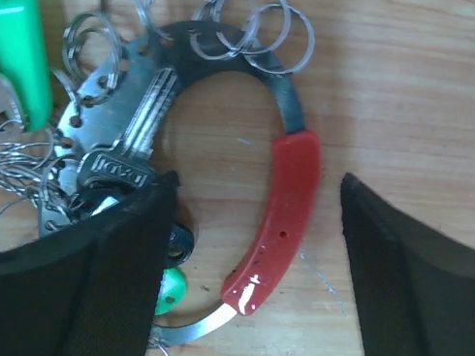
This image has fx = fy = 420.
If the arm carries something sideways from the silver key located at (134, 131) to the green-headed key located at (18, 44), which direction does it move across the picture, left or right?
1. left 2. right
1. left
Suppose the green-headed key located at (18, 44) is slid to the left in the camera's view while the gripper stays still. Relative to the gripper, is the green-headed key located at (18, 44) moving away from it or toward it?
1. away from it 2. toward it
1. away from it
Rotate the picture so its left edge becomes the top. Is the silver key located at (134, 131) now below or above the red sleeve located at (286, 189)?
1. below 2. above
2. above
